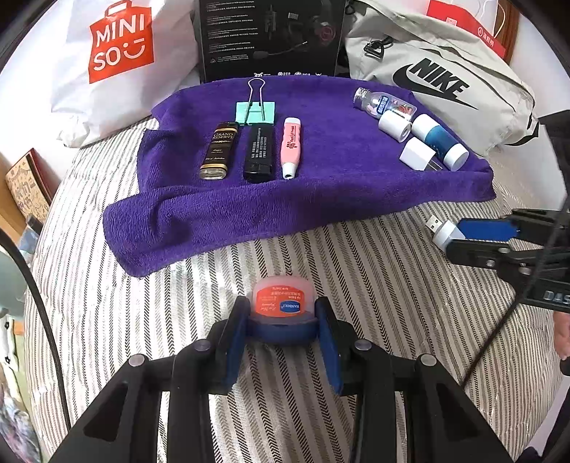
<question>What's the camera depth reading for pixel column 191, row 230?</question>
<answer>12.6cm</answer>
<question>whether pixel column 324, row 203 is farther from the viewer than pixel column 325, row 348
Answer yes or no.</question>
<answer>yes</answer>
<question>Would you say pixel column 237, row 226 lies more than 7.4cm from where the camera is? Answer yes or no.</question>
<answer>yes</answer>
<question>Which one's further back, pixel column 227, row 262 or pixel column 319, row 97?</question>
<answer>pixel column 319, row 97</answer>
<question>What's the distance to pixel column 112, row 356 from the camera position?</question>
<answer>9.5cm</answer>
